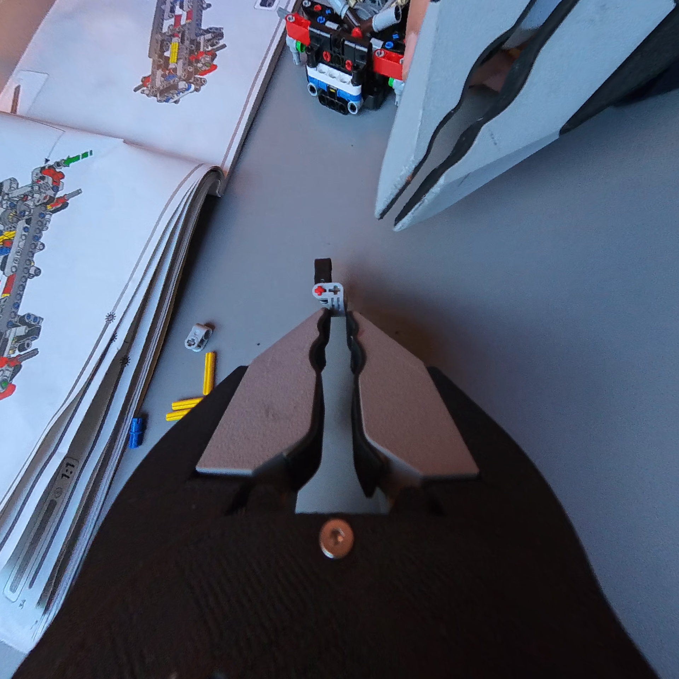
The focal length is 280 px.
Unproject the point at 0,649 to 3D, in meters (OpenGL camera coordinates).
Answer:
(-0.162, -0.149, -0.137)

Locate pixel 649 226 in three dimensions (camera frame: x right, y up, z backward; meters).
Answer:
(0.178, 0.065, -0.164)

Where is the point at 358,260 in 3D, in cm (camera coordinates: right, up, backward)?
(1.2, 4.7, -17.1)

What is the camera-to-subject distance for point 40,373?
14.6cm

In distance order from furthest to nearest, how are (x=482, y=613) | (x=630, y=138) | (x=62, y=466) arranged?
1. (x=630, y=138)
2. (x=62, y=466)
3. (x=482, y=613)

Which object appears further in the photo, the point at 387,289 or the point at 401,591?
the point at 387,289

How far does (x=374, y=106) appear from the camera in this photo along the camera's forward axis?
19.0 centimetres

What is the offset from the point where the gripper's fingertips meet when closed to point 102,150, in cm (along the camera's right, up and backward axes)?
(-14.9, 10.4, -2.6)

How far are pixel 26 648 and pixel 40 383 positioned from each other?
0.12 m

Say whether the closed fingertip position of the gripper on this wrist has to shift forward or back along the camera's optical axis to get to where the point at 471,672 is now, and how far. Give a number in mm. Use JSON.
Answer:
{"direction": "back", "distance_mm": 115}

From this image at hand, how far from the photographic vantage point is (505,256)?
166 millimetres

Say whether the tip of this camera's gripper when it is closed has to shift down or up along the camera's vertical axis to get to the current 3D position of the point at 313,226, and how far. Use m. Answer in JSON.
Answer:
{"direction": "up", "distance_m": 0.056}

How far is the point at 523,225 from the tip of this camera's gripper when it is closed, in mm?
122

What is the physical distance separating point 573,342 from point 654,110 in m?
0.17

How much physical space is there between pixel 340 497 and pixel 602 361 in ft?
0.50

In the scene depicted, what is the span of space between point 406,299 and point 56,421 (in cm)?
18.6

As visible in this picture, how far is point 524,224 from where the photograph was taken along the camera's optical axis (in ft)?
0.55

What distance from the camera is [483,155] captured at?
0.344ft

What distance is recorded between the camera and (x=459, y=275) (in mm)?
165

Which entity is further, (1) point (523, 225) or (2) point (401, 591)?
(1) point (523, 225)

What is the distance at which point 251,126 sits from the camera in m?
0.20

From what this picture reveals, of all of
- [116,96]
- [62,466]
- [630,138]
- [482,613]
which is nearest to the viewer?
[482,613]

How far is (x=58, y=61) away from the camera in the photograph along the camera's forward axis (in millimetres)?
215

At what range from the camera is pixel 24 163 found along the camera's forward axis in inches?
6.80

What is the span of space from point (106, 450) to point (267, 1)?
32.8 centimetres

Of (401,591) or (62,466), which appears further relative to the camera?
(62,466)

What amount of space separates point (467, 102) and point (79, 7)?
1.032 feet
